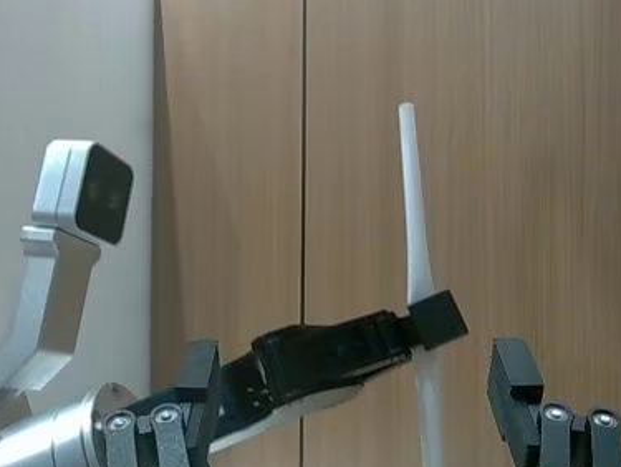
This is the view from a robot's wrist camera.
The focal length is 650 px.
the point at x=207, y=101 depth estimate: 76.5 cm
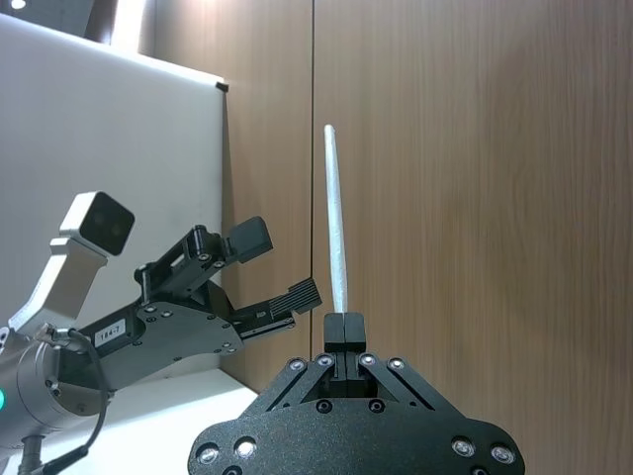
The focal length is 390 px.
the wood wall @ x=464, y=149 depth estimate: 40.9 cm
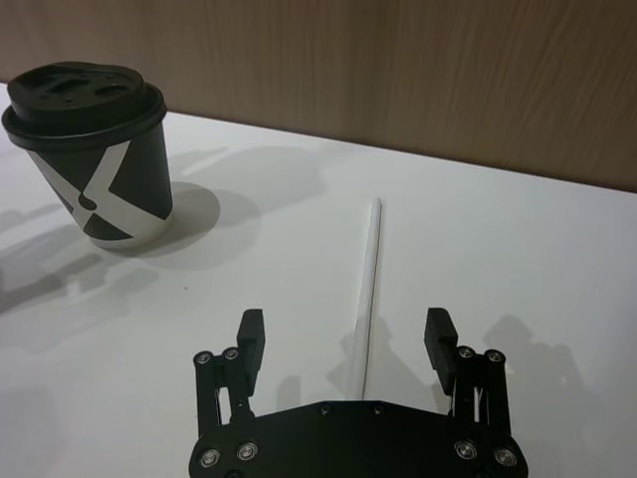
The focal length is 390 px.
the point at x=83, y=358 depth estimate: 21.8 cm
